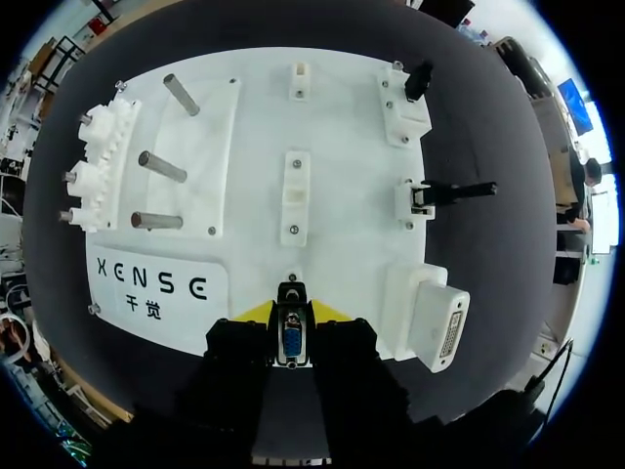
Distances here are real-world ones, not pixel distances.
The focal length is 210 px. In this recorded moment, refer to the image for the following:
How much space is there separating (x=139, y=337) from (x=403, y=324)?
210 mm

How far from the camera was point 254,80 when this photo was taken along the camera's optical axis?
0.411 feet

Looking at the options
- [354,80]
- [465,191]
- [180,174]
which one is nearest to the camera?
[465,191]

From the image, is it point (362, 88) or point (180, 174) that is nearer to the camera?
point (180, 174)

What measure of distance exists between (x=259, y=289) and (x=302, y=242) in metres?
0.040

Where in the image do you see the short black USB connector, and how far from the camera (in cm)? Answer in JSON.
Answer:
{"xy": [419, 80], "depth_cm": 8.9}

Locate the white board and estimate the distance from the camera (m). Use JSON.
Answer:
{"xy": [342, 147], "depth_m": 0.128}

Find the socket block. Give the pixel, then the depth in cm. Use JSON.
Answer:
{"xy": [430, 317], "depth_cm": 8.3}

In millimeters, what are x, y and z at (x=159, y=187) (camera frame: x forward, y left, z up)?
(116, 97, 28)

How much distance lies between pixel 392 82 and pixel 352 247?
122 mm

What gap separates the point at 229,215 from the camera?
0.407ft

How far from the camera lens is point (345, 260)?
0.128 meters

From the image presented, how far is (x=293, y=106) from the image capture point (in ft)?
0.415

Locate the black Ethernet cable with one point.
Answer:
[459,191]

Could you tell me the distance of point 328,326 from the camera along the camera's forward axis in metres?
0.089

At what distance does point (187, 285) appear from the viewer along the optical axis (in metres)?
0.120

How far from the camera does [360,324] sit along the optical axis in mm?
89

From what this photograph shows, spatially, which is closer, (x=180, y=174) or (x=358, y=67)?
(x=180, y=174)

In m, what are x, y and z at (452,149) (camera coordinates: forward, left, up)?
(0.142, -0.139, 0.072)

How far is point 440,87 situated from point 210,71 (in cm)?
22.6

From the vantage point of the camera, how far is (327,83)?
0.128 metres
